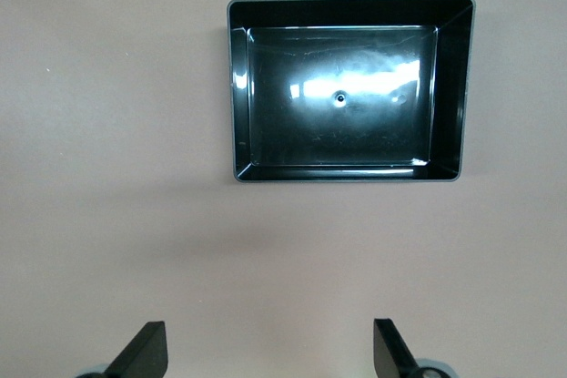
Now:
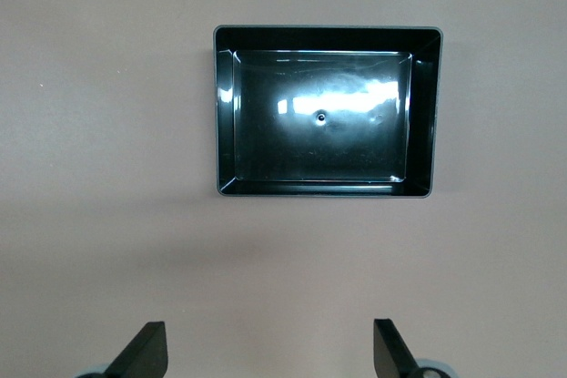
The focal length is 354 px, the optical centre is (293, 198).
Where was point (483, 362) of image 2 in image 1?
[510, 351]
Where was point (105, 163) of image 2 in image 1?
[116, 150]
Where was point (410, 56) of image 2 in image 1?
[436, 29]
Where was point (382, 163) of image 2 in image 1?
[405, 145]
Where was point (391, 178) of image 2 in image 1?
[414, 161]
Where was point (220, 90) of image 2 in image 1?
[235, 71]
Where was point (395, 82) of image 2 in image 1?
[418, 59]
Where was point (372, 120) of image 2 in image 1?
[395, 100]
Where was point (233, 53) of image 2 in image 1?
[247, 31]
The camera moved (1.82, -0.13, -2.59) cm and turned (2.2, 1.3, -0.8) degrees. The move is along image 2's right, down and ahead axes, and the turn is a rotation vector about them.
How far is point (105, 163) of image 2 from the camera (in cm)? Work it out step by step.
Same point in image 1: (116, 150)
Lens distortion: small
Corrected for the turn = (116, 150) rotated by (-2.2, -1.3, 0.8) degrees = (107, 161)
Shift in x = 107 - 105 = 2 px, too small to triangulate
Estimated depth ≈ 62.0 cm
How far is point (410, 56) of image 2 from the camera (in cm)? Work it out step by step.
Same point in image 1: (436, 29)
Lens distortion: small
Corrected for the turn = (436, 29) rotated by (-2.2, -1.3, 0.8) degrees = (427, 49)
Shift in x = 427 - 410 = 17 px
Pixels from centre = 427 - 293 = 134 px
Depth = (focal length × move right - pixels from centre × move ahead) / shift = (354 × 1.82 - 134 × (-2.59)) / 17 = (644.28 - (-347.06)) / 17 = 991.34 / 17 = 58.3 cm
